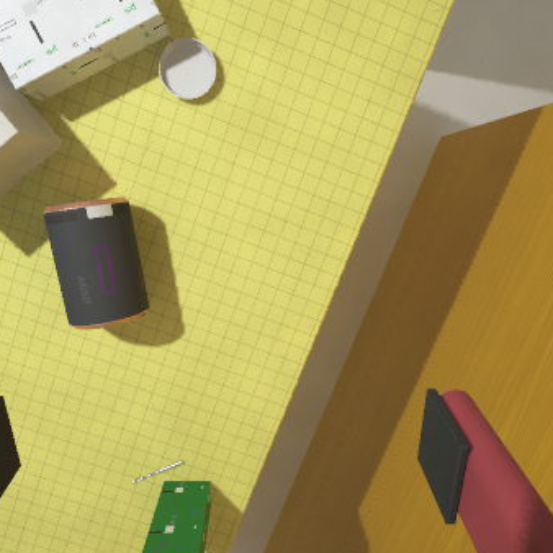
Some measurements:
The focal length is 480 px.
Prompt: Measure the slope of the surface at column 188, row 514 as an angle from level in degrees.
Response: 90 degrees

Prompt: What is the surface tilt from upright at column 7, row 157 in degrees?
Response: 0 degrees

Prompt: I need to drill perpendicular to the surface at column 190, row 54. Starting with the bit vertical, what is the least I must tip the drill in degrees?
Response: 1 degree

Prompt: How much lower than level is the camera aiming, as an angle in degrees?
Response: 80 degrees

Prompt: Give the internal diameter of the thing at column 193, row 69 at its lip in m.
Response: 0.05 m

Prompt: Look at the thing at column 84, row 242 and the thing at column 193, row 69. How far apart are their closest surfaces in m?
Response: 0.11 m

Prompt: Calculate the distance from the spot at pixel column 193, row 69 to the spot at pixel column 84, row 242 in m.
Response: 0.19 m

